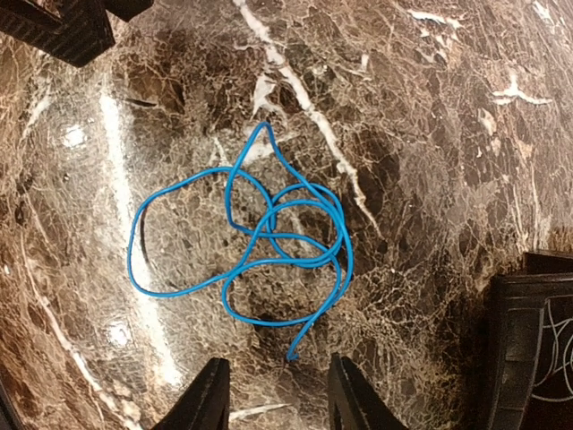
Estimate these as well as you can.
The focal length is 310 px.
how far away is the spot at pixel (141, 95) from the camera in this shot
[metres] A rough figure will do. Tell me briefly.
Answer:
About 0.13 m from the camera.
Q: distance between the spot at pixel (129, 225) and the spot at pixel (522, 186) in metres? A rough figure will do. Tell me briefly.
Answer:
About 0.22 m.
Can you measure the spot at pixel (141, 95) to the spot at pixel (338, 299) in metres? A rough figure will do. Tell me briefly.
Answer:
Roughly 0.14 m.
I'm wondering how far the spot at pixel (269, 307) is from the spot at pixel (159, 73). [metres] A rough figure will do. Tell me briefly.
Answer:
They're about 0.12 m apart.
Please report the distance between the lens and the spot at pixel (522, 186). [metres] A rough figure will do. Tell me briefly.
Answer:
The spot at pixel (522, 186) sits about 0.15 m away.
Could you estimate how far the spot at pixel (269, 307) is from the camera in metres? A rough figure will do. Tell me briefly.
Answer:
I'd estimate 0.13 m.
